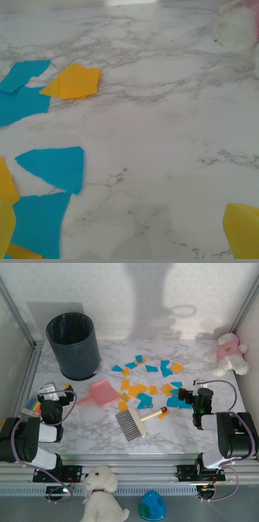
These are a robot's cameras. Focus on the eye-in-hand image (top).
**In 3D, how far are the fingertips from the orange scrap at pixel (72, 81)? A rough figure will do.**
Looks like 19 cm.

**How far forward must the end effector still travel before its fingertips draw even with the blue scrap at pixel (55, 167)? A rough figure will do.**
Approximately 8 cm.

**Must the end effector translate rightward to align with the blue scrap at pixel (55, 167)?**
no

